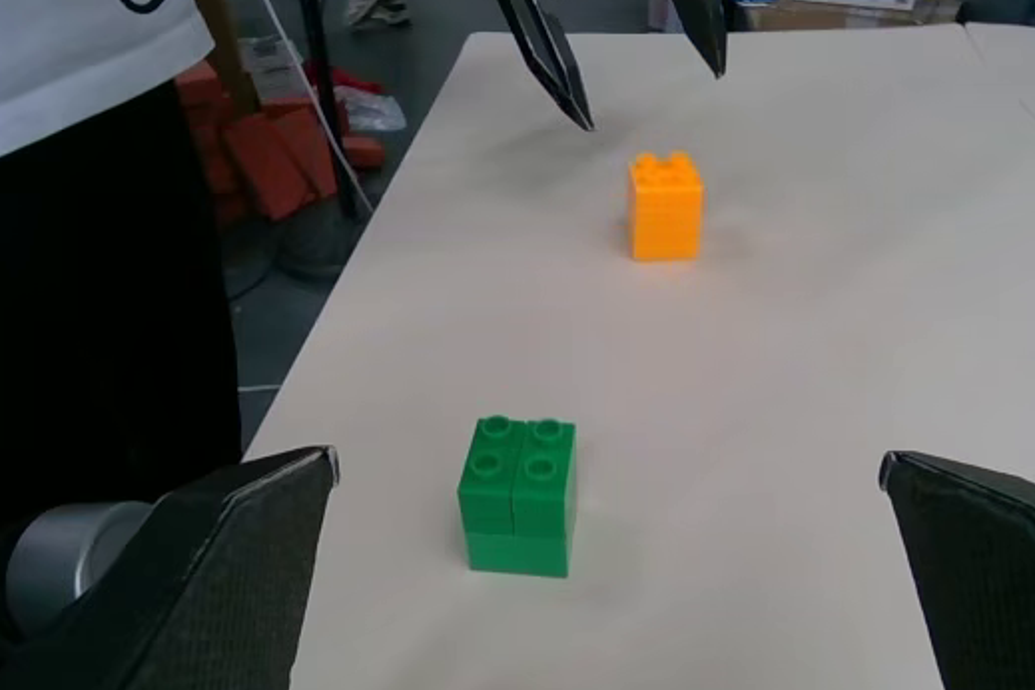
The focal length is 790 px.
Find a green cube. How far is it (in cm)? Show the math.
Pixel: (543, 497)
Opposite edges: (544, 419), (544, 537)
Apparent span = 537 - 419 = 118 px
Real span ≈ 3.4 cm
Depth = focal length * real span / apparent span = 790 * 3.4 / 118 = 22.8 cm
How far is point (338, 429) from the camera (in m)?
0.287
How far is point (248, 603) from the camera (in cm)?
7.5
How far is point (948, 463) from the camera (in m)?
0.093
